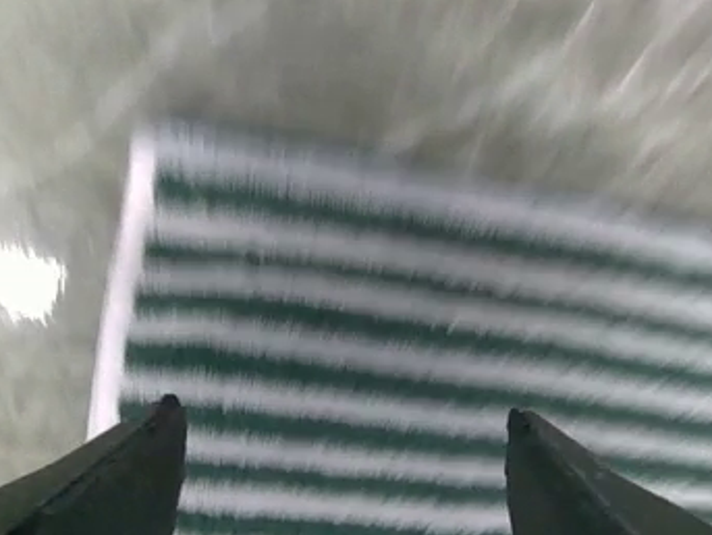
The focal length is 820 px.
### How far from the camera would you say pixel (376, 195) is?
About 21.5 centimeters

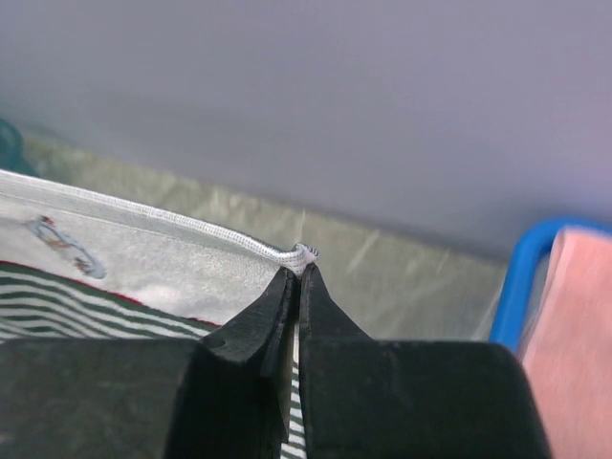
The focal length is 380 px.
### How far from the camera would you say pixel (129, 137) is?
About 44.6 centimeters

